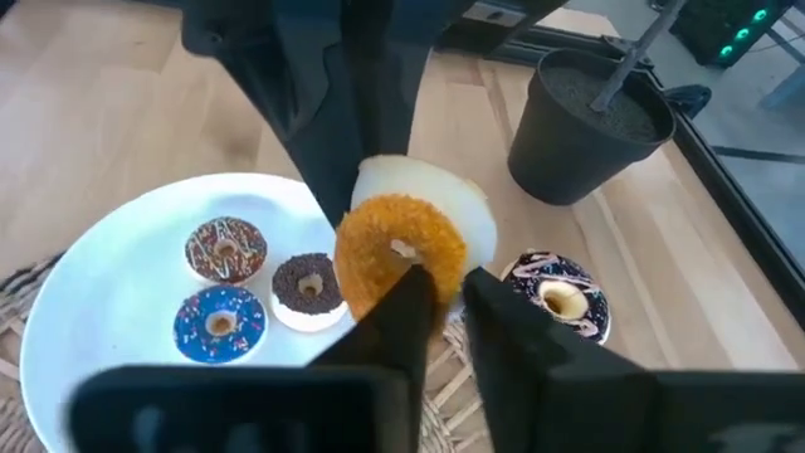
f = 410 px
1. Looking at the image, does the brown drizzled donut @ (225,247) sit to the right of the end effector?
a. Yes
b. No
b
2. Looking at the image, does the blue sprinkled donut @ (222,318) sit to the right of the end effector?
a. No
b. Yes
a
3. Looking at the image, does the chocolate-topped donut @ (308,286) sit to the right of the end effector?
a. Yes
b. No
b
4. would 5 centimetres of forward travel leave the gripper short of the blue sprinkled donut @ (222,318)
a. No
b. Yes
b
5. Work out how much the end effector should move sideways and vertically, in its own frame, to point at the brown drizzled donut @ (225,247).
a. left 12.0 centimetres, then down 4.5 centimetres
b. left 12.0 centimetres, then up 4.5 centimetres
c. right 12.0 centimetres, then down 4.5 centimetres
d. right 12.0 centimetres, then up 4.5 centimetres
a
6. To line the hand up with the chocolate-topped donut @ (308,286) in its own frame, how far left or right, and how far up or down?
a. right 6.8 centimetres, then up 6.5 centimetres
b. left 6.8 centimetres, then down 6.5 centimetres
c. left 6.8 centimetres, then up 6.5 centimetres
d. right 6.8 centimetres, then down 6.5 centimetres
b
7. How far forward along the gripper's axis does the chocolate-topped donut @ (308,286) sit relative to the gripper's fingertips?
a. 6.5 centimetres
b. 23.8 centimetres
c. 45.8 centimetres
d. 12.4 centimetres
d
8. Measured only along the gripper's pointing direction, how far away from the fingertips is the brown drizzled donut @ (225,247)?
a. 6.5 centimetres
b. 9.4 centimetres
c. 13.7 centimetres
c
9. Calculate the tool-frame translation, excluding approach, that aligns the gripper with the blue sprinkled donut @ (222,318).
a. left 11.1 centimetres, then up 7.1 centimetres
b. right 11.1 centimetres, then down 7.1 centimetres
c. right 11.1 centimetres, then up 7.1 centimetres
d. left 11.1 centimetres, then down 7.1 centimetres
d
